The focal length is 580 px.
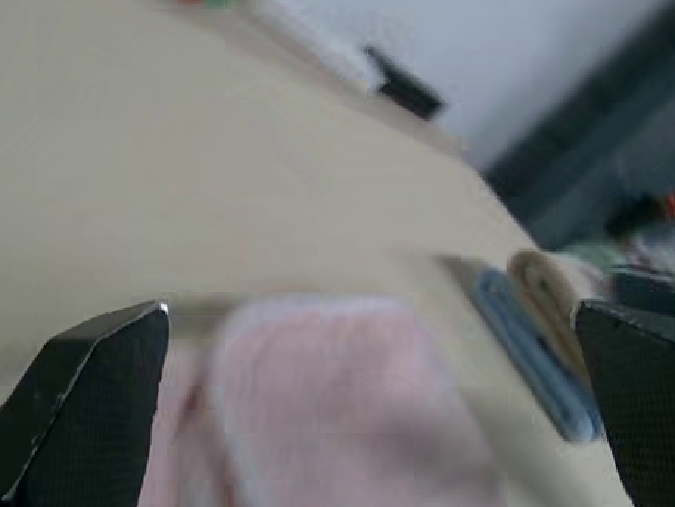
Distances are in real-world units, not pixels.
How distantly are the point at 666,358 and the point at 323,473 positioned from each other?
0.469 ft

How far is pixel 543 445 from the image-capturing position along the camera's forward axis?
15.12 inches

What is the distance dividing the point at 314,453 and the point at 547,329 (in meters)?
0.319

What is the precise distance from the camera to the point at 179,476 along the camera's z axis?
17.3 cm

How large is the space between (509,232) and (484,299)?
1.011 feet

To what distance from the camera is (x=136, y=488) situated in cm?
8.4

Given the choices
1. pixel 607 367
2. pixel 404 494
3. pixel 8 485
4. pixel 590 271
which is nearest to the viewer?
pixel 8 485

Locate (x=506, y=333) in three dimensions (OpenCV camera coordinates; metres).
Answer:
(0.137, 0.066, 0.477)

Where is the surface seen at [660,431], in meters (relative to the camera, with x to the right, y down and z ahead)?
(0.043, 0.024, 0.077)

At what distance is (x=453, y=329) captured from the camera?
1.384ft

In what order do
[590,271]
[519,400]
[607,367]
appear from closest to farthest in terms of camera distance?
1. [607,367]
2. [519,400]
3. [590,271]

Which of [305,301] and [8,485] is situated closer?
[8,485]

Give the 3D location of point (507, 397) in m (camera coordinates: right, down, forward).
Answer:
(0.118, 0.101, 0.405)

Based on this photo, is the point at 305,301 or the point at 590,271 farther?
the point at 590,271

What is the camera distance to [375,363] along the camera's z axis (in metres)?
0.257

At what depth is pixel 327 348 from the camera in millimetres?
241

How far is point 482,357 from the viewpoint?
1.387 feet

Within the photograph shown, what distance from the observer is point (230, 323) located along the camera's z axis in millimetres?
212

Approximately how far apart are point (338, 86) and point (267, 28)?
0.339ft

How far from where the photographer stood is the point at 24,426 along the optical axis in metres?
0.060

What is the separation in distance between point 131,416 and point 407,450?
0.569 feet

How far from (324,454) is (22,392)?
15.0 cm

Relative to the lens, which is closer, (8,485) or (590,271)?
(8,485)
